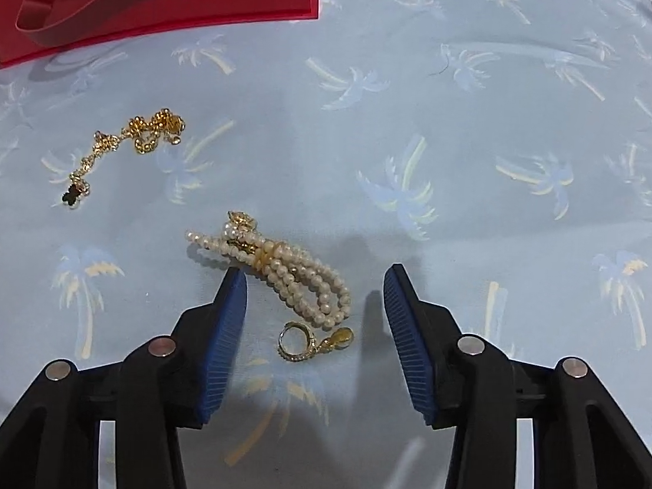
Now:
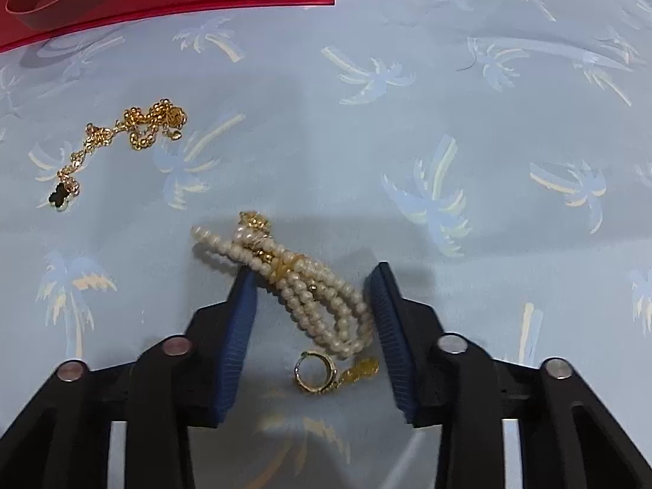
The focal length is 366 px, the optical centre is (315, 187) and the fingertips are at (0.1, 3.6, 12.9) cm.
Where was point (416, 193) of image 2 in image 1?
[387, 185]
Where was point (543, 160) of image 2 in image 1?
[509, 154]
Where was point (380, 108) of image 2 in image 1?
[357, 112]
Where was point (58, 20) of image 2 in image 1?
[64, 37]
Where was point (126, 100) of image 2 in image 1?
[130, 110]
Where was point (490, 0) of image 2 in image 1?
[466, 8]
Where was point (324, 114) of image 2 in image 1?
[306, 119]
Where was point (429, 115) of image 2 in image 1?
[401, 116]
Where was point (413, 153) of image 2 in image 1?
[386, 151]
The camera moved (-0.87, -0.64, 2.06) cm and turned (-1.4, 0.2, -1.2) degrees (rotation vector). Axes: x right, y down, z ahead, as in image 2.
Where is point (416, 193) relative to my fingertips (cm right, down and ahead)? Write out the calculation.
Same point in image 1: (387, 185)
Lens distortion: small
Corrected for the turn = (387, 185) rotated by (1.4, -0.2, 1.2) degrees = (386, 178)
Shift in x = 386 − 416 = -30 px
Pixels from centre = 386 − 315 = 71 px
Depth = (focal length × move right − pixels from centre × move ahead) ÷ shift = (366 × (-0.87) − 71 × 2.06) ÷ (-30) = (-318.42 − 146.26) ÷ (-30) = -464.68 ÷ (-30) = 15.5 cm
Right of the camera = (x − centre x) × depth ÷ focal length = (416 − 315) × 15.5 ÷ 366 = 4.3 cm
Down from the camera = (y − centre y) × depth ÷ focal length = (193 − 187) × 15.5 ÷ 366 = 0.3 cm
Offset = (right, down, depth) − fingertips = (4.3, 0.3, 15.5) − (0.1, 3.6, 12.9) = (4.2, -3.3, 2.6) cm
Between the fingers? no
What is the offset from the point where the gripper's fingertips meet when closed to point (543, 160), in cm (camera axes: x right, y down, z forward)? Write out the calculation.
Same point in image 1: (509, 154)
Lens distortion: too large to triangulate
Depth by eye ≈ 15.6 cm
Right of the camera ≈ 11.3 cm
Down from the camera ≈ -1.3 cm
Offset = (right, down, depth) − fingertips = (11.3, -1.3, 15.6) − (0.1, 3.6, 12.9) = (11.2, -4.9, 2.7) cm
Between the fingers? no
